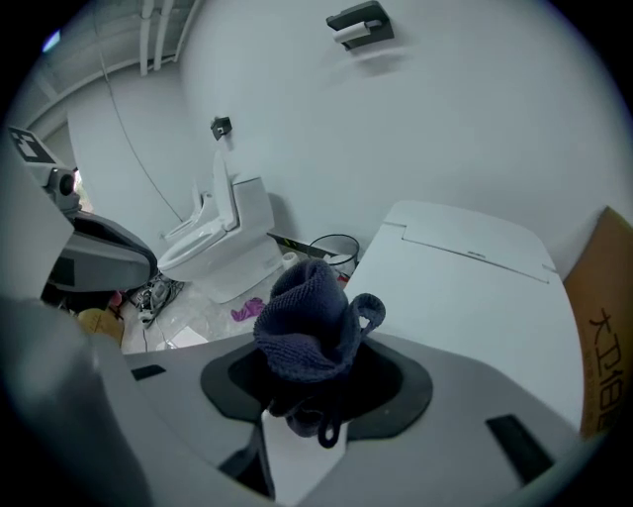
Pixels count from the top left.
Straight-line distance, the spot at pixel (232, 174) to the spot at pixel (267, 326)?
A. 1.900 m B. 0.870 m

B

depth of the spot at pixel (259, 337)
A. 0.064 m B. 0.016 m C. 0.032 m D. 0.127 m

A

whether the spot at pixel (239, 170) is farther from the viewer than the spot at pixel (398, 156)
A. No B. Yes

B

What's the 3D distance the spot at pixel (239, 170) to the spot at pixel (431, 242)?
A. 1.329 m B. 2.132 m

A

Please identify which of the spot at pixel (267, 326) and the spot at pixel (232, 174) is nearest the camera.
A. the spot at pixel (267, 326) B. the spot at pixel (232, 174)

A

